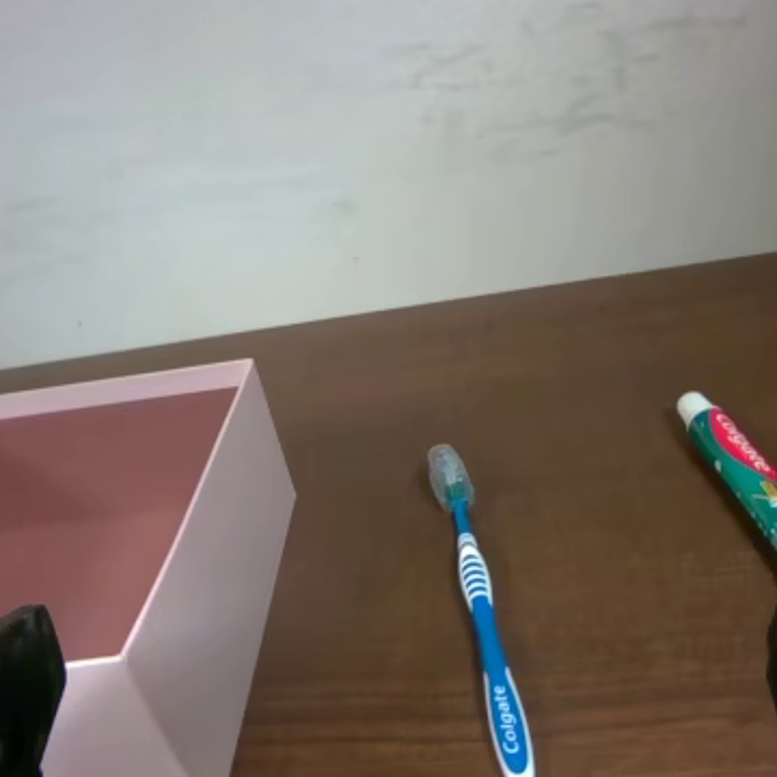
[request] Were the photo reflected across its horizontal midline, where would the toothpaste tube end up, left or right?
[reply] right
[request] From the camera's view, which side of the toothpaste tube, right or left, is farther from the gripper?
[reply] right
